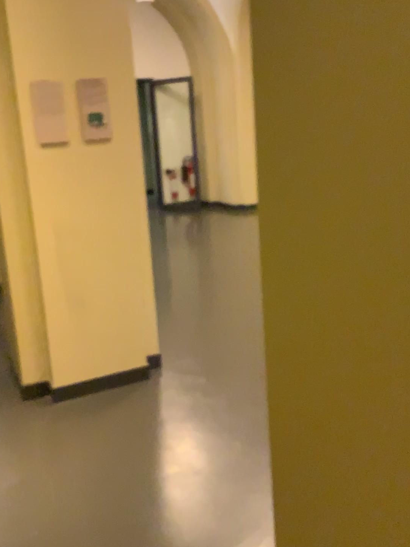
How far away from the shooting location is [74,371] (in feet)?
11.3

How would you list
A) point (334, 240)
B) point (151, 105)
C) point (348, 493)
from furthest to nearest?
point (151, 105) > point (348, 493) > point (334, 240)

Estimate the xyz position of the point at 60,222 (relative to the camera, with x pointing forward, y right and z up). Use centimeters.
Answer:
(325, -76, 27)

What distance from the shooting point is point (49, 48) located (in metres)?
3.02

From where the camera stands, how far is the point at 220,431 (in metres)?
2.96

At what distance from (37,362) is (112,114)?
4.62 feet

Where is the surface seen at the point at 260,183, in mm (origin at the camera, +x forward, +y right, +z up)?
(679, 61, 100)

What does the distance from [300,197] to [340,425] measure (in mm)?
231

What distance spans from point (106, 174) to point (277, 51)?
9.08ft

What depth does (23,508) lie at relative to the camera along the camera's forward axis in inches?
97.6

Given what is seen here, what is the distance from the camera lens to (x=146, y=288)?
358 centimetres

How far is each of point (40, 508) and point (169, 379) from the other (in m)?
1.26

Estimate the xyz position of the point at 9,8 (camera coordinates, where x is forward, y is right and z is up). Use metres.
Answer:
(2.97, -0.96, 1.29)

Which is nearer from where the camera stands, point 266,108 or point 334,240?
point 334,240

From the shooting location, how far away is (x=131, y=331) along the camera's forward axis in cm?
355

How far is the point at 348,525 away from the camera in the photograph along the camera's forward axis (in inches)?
25.0

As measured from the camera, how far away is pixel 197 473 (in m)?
2.62

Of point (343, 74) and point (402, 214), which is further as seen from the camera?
point (343, 74)

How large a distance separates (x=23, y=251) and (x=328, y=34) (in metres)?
2.96

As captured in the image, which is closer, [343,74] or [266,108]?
[343,74]

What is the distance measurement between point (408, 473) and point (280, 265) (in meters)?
0.25

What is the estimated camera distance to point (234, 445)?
2.83 metres

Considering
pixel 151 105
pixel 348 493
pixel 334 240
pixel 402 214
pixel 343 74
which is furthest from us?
pixel 151 105
